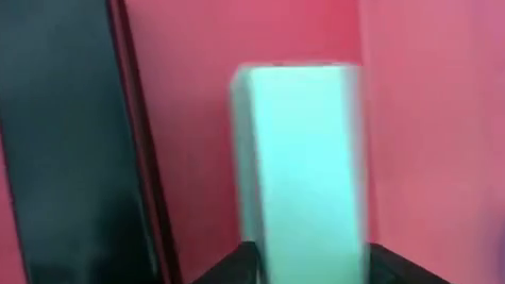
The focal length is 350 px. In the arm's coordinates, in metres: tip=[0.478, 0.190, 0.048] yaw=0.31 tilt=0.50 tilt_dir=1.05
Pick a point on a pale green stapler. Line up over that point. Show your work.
Pale green stapler: pixel (298, 200)
Spot straight below the gripper: (306, 253)
Gap right in the image ≈ -0.009 m
Gap up in the image ≈ 0.017 m
Image right, in the arm's axes = (cos(yaw), sin(yaw)) = (cos(0.31), sin(0.31)) = (0.952, 0.305)
Image up, in the arm's axes = (-sin(yaw), cos(yaw)) = (-0.305, 0.952)
Move = gap right × image right + gap up × image up = -0.009 × (0.952, 0.305) + 0.017 × (-0.305, 0.952) = (-0.014, 0.013) m
Goal = tip + move = (0.478, 0.190) + (-0.014, 0.013) = (0.464, 0.203) m
Length of the move = √((-0.014)² + 0.013²) = 0.019 m
Lined up before the move (within 0.02 m)? 0.019 < 0.02, so yes
